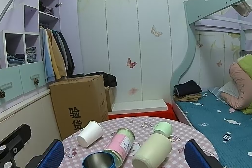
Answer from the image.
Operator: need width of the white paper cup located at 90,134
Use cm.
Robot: Just about 6 cm.
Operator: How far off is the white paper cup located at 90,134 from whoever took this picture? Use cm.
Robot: It's about 51 cm away.
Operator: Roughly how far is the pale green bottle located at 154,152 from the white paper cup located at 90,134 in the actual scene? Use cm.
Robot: Looks like 25 cm.
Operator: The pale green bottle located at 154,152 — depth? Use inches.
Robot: It's roughly 14 in from the lens.
